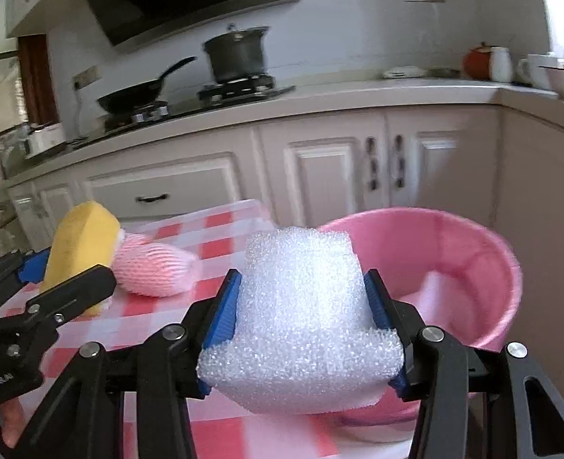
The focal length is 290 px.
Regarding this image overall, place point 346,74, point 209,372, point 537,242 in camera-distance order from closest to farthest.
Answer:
point 209,372
point 537,242
point 346,74

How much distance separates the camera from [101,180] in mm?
849

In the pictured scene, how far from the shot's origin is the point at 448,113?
1.776 feet

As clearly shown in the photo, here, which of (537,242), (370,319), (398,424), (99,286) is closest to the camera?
(370,319)

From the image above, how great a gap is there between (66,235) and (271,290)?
13.0cm

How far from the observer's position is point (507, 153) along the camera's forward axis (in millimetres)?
514

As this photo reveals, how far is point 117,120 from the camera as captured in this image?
37.75 inches

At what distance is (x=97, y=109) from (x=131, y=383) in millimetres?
1771

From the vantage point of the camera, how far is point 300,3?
36.03 inches

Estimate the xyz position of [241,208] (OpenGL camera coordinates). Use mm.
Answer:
(-88, 44, -623)

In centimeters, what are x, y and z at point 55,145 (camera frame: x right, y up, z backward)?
(-127.8, 43.0, -122.7)

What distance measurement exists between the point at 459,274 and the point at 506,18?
948 millimetres

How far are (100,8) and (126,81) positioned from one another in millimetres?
442

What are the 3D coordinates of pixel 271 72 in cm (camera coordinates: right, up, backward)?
(-5.2, 64.6, -109.0)

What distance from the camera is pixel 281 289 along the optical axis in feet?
0.352

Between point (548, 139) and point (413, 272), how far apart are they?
36.0cm

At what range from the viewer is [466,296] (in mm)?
303

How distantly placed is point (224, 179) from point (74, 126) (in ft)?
4.666

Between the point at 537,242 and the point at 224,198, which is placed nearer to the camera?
the point at 537,242

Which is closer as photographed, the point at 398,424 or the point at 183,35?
the point at 398,424

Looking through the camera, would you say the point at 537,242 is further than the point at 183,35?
No

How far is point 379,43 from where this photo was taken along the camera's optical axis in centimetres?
94.0

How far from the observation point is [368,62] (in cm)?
99.1
